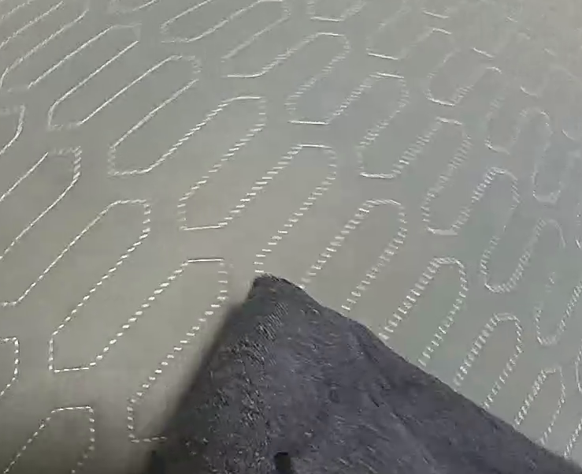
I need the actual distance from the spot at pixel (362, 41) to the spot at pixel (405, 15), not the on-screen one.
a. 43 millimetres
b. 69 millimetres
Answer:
a
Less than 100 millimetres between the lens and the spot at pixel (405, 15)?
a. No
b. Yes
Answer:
a
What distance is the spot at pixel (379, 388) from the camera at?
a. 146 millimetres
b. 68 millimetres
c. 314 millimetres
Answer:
a
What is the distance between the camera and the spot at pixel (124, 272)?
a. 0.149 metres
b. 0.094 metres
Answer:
a
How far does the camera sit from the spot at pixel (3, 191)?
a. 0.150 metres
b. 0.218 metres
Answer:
a
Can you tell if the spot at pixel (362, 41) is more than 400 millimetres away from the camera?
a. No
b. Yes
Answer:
a
